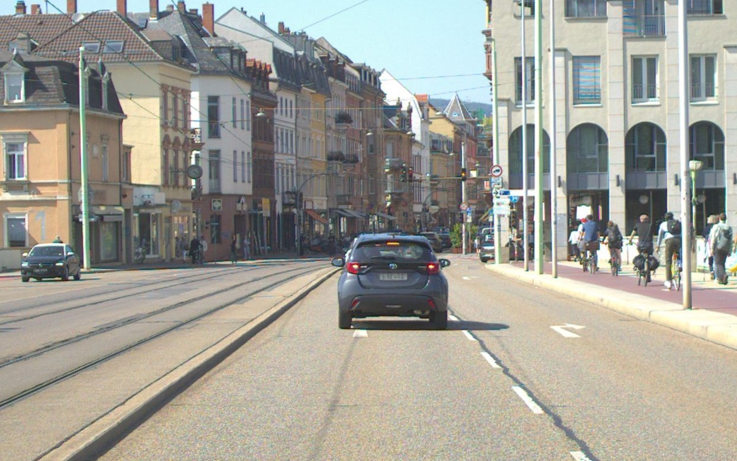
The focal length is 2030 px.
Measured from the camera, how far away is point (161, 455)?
44.6 feet

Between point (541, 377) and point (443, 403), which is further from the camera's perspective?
point (541, 377)

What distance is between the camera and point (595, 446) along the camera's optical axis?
46.5 ft

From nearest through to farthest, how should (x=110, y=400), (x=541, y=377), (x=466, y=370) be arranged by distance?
(x=110, y=400) → (x=541, y=377) → (x=466, y=370)

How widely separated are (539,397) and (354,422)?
2882 mm

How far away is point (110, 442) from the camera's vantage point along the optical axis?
13571 mm

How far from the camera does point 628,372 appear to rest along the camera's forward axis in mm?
21801

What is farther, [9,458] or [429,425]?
[429,425]

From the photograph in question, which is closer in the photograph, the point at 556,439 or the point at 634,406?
the point at 556,439

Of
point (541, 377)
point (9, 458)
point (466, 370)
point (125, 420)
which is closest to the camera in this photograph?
point (9, 458)

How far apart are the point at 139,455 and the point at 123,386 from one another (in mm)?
4878

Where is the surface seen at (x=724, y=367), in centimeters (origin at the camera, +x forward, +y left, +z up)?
(2269, -400, -153)

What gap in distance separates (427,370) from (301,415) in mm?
5644

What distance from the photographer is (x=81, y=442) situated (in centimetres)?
1355

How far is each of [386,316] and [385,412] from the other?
15085mm

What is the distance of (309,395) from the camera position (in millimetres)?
18590

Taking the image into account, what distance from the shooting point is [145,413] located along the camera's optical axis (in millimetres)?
15711

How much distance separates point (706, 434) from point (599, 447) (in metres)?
1.34

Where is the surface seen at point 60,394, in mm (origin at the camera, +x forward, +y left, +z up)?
(17847, 2711, -1431)

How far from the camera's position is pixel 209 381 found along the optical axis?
66.5 ft

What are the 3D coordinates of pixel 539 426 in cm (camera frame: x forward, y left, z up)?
(1573, -133, -151)

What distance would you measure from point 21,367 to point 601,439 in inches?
352

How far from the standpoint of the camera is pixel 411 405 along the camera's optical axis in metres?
17.5
